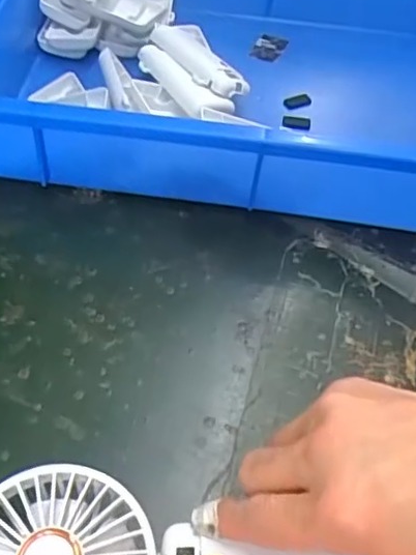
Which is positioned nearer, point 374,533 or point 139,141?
point 374,533

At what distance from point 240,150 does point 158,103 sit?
0.12 metres

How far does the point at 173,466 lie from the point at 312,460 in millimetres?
118

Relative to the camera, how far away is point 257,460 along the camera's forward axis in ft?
0.86

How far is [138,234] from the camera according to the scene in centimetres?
43.3

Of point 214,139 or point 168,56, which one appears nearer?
point 214,139

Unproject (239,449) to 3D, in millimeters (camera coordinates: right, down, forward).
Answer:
(17, 93, 341)

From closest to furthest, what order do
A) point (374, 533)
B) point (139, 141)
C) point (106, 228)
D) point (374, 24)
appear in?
1. point (374, 533)
2. point (139, 141)
3. point (106, 228)
4. point (374, 24)

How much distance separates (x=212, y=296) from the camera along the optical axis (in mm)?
406

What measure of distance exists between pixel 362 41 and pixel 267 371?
1.265 feet

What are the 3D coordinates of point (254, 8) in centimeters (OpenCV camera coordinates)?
(4.5, -26.1, 60.7)

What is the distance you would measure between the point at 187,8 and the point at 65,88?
200 millimetres

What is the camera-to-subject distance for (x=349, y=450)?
0.22 m

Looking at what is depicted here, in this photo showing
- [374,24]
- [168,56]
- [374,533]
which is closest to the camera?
[374,533]

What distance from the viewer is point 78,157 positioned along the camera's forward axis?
1.381 feet

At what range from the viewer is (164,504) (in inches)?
12.50

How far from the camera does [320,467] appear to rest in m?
0.23

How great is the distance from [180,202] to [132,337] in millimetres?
117

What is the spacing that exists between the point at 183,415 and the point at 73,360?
7.3cm

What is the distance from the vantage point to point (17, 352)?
0.37 metres

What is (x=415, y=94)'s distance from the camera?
1.912 ft

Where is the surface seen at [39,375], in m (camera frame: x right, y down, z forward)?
(-0.098, 0.057, 0.359)
